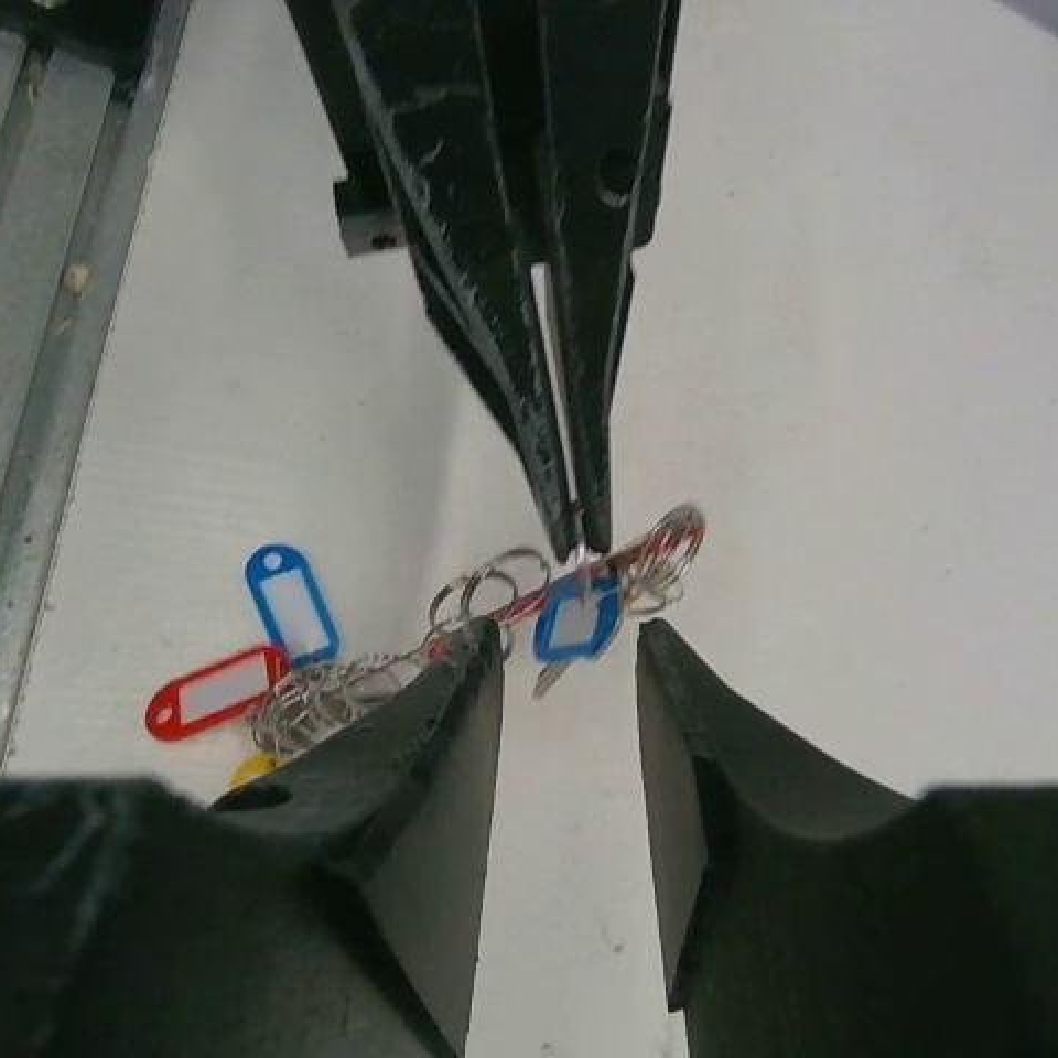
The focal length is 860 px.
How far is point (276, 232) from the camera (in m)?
0.34
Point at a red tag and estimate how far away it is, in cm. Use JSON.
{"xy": [217, 688], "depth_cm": 28.7}
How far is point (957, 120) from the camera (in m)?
0.59
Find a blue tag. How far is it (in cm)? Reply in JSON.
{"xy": [289, 600], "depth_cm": 30.6}
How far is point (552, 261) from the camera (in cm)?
16.2
